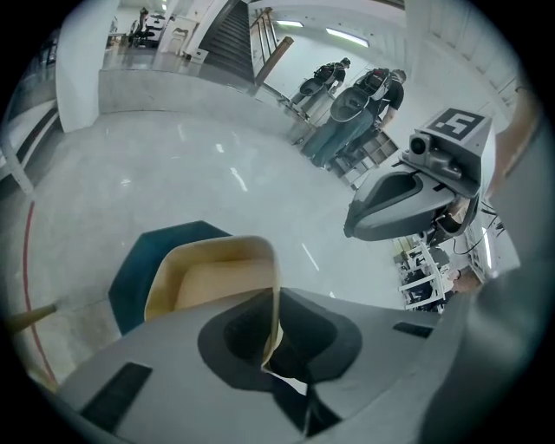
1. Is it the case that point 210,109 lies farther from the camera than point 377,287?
nope
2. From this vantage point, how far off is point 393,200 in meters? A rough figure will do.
0.1 meters
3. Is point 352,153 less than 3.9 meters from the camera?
yep
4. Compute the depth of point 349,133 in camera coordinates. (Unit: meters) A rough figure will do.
1.3 meters
